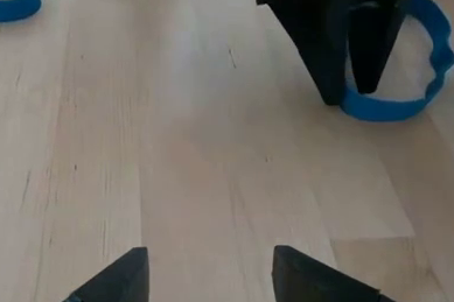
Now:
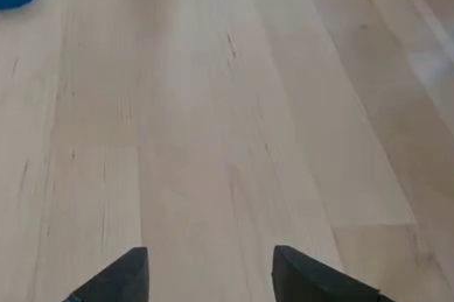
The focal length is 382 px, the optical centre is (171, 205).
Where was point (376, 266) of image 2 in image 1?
[374, 279]
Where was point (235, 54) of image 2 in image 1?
[235, 67]
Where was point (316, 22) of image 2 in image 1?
hidden
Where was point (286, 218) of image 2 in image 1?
[285, 230]
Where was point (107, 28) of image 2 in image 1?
[110, 40]
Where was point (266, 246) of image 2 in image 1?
[265, 253]
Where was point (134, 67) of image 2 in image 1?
[136, 79]
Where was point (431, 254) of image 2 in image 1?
[429, 267]
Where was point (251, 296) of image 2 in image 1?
out of view
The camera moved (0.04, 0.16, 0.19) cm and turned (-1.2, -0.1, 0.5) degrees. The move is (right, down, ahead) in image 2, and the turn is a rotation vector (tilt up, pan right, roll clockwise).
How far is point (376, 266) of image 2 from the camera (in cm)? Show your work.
Match in image 1: (374, 279)
Lens distortion: small
With the camera's turn undone = (374, 279) rotated by (1.2, 0.1, -0.5) degrees = (375, 269)
Shift in y = 269 − 266 = 3 px, too small to triangulate
Depth by eye ≈ 17.8 cm
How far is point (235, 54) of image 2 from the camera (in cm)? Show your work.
Match in image 1: (235, 67)
Lens distortion: small
With the camera's turn undone = (235, 67) rotated by (1.2, 0.1, -0.5) degrees = (235, 57)
Shift in y = 57 − 54 = 3 px, too small to triangulate
Depth by eye ≈ 25.4 cm
